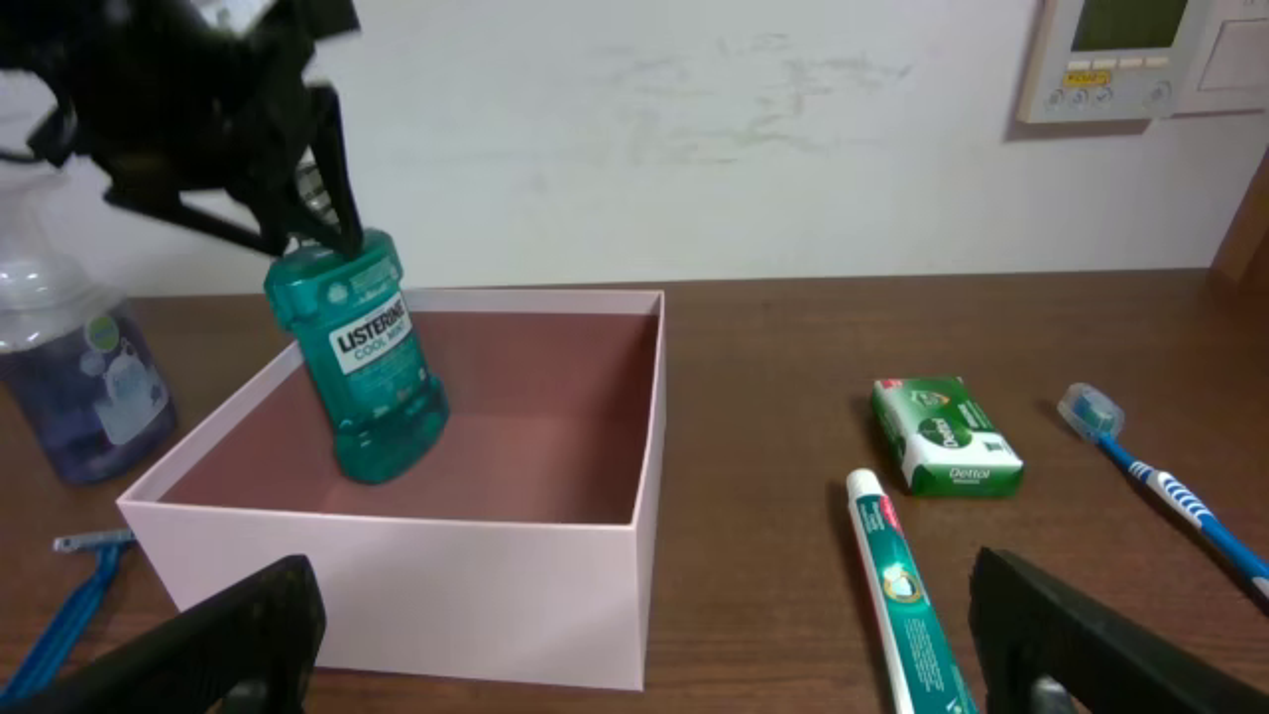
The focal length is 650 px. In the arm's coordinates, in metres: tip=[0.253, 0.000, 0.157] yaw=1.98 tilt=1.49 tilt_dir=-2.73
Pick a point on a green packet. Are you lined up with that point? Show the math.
Green packet: pixel (958, 459)
Spot straight below the gripper: below the picture
Error right in the picture ≈ 0.170 m
Error up in the picture ≈ 0.205 m
Picture right, in the arm's axes = (cos(yaw), sin(yaw)) = (cos(1.98), sin(1.98)) = (-0.398, 0.917)
Picture up, in the arm's axes = (-sin(yaw), cos(yaw)) = (-0.917, -0.398)
Move = error right × picture right + error up × picture up = 0.170 × (-0.398, 0.917) + 0.205 × (-0.917, -0.398) = (-0.256, 0.074) m
Goal = tip + move = (0.253, 0.000) + (-0.256, 0.074) = (-0.003, 0.074) m
Distance to move = √((-0.256)² + 0.074²) = 0.266 m
Lined up (within 0.02 m)? 0.266 ≥ 0.02, so no
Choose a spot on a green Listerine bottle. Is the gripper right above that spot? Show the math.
Green Listerine bottle: pixel (338, 298)
Spot straight below the gripper: below the picture
Error right in the picture ≈ -0.146 m
Error up in the picture ≈ 0.221 m
Picture right, in the arm's axes = (cos(yaw), sin(yaw)) = (cos(1.98), sin(1.98)) = (-0.398, 0.917)
Picture up, in the arm's axes = (-sin(yaw), cos(yaw)) = (-0.917, -0.398)
Move = error right × picture right + error up × picture up = -0.146 × (-0.398, 0.917) + 0.221 × (-0.917, -0.398) = (-0.145, -0.222) m
Goal = tip + move = (0.253, 0.000) + (-0.145, -0.222) = (0.108, -0.222) m
Distance to move = √((-0.145)² + (-0.222)²) = 0.265 m
Lined up (within 0.02 m)? 0.265 ≥ 0.02, so no
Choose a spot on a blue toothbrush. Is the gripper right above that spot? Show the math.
Blue toothbrush: pixel (1091, 413)
Spot straight below the gripper: below the picture
Error right in the picture ≈ 0.276 m
Error up in the picture ≈ 0.259 m
Picture right, in the arm's axes = (cos(yaw), sin(yaw)) = (cos(1.98), sin(1.98)) = (-0.398, 0.917)
Picture up, in the arm's axes = (-sin(yaw), cos(yaw)) = (-0.917, -0.398)
Move = error right × picture right + error up × picture up = 0.276 × (-0.398, 0.917) + 0.259 × (-0.917, -0.398) = (-0.347, 0.150) m
Goal = tip + move = (0.253, 0.000) + (-0.347, 0.150) = (-0.094, 0.150) m
Distance to move = √((-0.347)² + 0.150²) = 0.378 m
Lined up (within 0.02 m)? 0.378 ≥ 0.02, so no
